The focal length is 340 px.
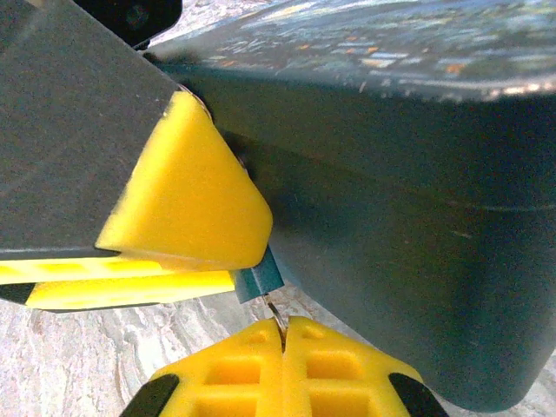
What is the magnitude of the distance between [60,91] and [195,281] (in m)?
0.057

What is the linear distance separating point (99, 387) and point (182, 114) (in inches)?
7.06

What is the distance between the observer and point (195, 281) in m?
0.091

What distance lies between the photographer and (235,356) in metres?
0.072

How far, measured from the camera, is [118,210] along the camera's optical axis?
0.049m

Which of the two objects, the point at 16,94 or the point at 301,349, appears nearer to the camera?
the point at 16,94

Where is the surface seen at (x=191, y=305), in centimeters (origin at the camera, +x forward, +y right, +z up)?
(18.4, -4.8, -5.3)

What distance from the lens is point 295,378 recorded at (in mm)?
63

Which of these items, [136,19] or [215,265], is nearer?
[215,265]

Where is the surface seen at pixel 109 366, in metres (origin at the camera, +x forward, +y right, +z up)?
(0.180, -0.091, -0.085)

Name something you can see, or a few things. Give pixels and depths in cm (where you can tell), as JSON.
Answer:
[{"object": "padlock", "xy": [259, 281], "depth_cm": 7.8}, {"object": "thin silvery key", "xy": [276, 314]}, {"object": "blue box", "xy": [408, 174]}]

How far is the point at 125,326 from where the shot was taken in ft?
0.632

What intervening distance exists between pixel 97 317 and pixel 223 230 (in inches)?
7.23

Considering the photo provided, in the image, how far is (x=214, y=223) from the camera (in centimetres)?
6.2

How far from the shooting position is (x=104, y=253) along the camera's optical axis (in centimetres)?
5.0

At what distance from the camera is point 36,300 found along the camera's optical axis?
0.294 ft

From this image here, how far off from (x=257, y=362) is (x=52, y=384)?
18.2 cm

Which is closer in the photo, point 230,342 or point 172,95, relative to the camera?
point 172,95
